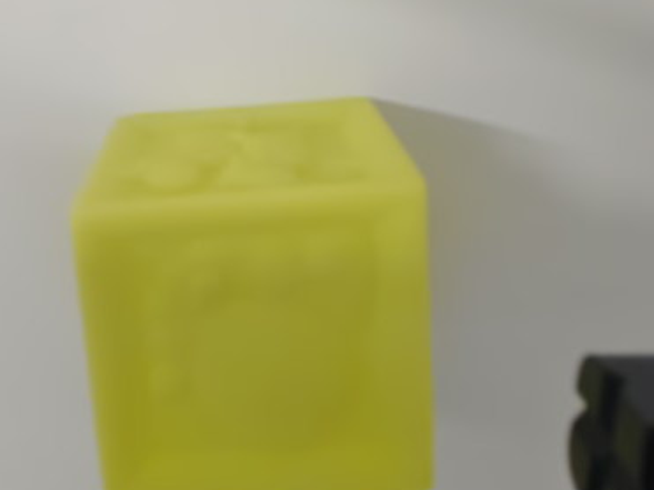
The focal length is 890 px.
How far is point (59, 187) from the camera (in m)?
0.187
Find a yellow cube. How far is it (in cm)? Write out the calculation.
Pixel: (251, 240)
Opposite edges: (83, 310), (426, 294)
Apparent span = sqrt((426 - 83)^2 + (310 - 294)^2) = 343 px
Actual span ≈ 5.3 cm
Depth = focal length * actual span / apparent span = 890 * 5.3 / 343 = 13.8 cm
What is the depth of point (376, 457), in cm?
14.6
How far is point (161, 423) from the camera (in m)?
0.144
